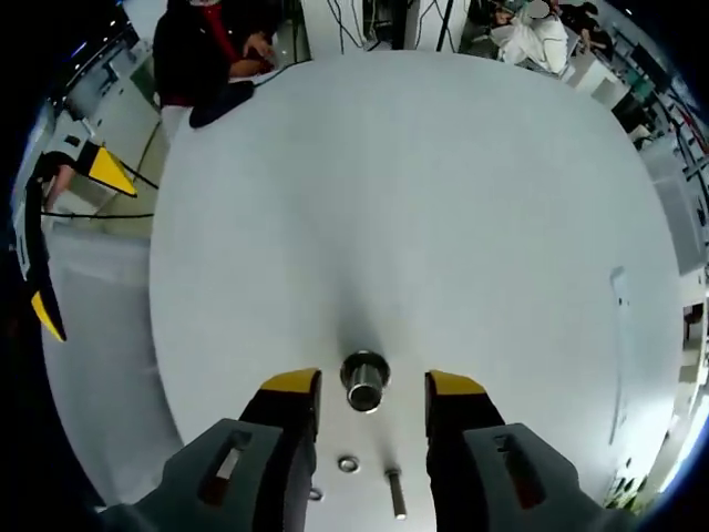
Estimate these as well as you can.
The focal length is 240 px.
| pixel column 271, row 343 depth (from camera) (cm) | 17.7 |
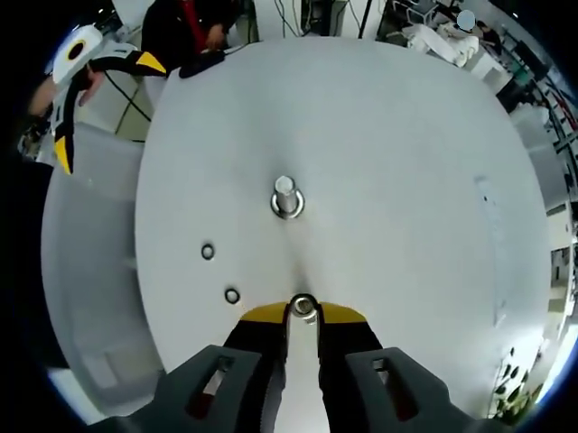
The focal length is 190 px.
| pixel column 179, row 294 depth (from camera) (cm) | 19.4 |
